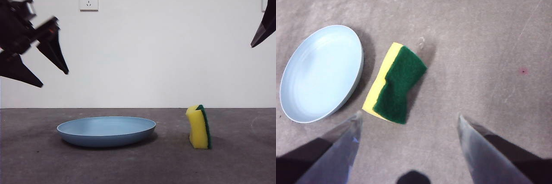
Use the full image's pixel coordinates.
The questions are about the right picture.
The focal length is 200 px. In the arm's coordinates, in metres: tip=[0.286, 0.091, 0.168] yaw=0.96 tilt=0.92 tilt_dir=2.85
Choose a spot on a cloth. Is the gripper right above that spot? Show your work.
Cloth: pixel (395, 83)
Spot straight below the gripper: (456, 153)
Offset right in the image: about -0.065 m
Offset up in the image: about 0.088 m
Image right, in the arm's axes = (cos(yaw), sin(yaw)) = (cos(0.96), sin(0.96)) = (0.574, 0.819)
Image up, in the arm's axes = (-sin(yaw), cos(yaw)) = (-0.819, 0.574)
Move = offset right * image right + offset up * image up = -0.065 * (0.574, 0.819) + 0.088 * (-0.819, 0.574) = (-0.109, -0.003) m
Goal = tip + move = (0.286, 0.091) + (-0.109, -0.003) = (0.177, 0.088) m
Distance to move = sqrt((-0.109)^2 + (-0.003)^2) = 0.109 m
Lined up (within 0.02 m)? 0.109 >= 0.02, so no
